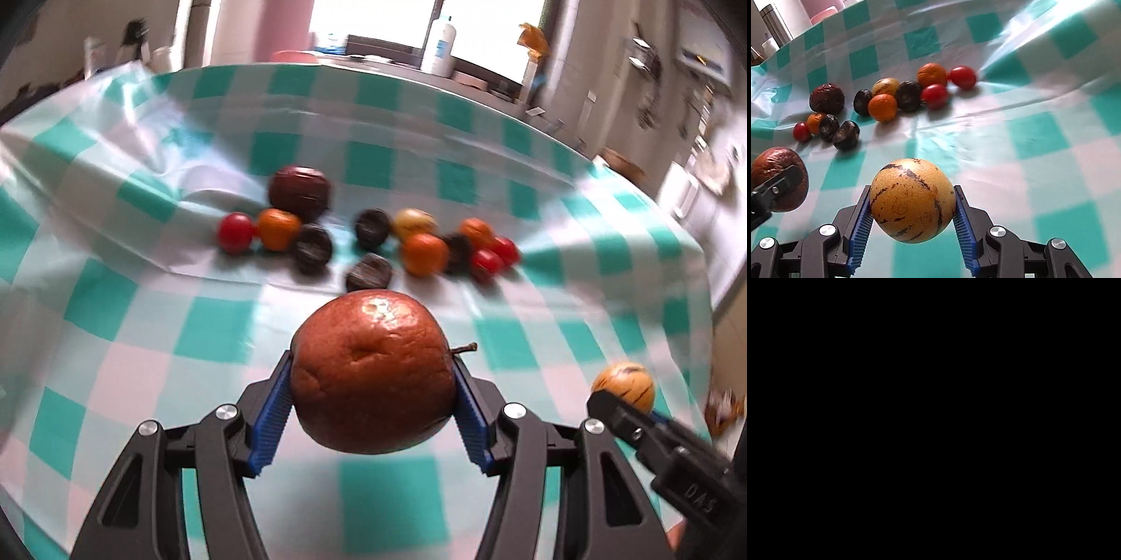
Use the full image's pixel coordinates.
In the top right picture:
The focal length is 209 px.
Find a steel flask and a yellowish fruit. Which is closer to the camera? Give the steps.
Steel flask: at (776, 19), depth ≈ 52.1 cm
Yellowish fruit: at (885, 86), depth ≈ 29.1 cm
Compare the depths: 29.1 < 52.1
Closer to the camera: yellowish fruit
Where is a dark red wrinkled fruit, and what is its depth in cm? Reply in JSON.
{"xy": [826, 97], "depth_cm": 32.5}
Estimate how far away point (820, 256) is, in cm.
5.9
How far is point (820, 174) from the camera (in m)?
0.259
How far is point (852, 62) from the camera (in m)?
0.361
